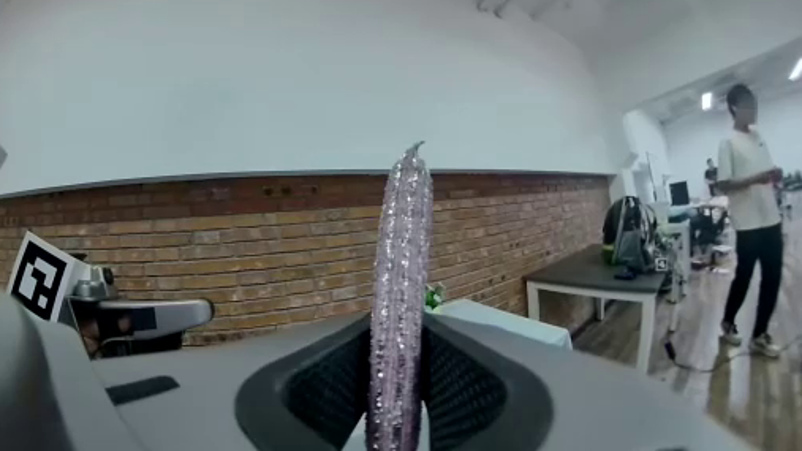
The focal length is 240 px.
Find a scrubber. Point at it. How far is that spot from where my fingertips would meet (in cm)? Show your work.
Where the fingertips would meet: pixel (383, 311), depth ≈ 10.7 cm
Scrubber: pixel (399, 276), depth ≈ 8.8 cm
Ahead = object depth - fingertip depth = 8.8 - 10.7 = -1.9 cm
Right of the fingertips ≈ 0.7 cm
Down from the fingertips ≈ -2.4 cm
Distance = sqrt(ahead^2 + right^2 + down^2) = sqrt((-1.9)^2 + 0.7^2 + (-2.4)^2) = 3.1 cm
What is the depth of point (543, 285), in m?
1.264
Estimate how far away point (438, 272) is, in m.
1.179
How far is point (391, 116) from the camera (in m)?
1.051
